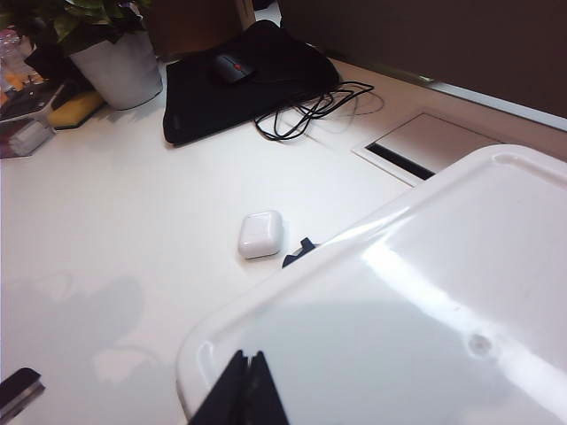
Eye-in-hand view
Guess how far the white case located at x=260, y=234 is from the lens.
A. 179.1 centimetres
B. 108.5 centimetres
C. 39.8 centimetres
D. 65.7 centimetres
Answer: C. 39.8 centimetres
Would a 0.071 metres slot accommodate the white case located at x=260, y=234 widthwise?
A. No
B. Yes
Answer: B. Yes
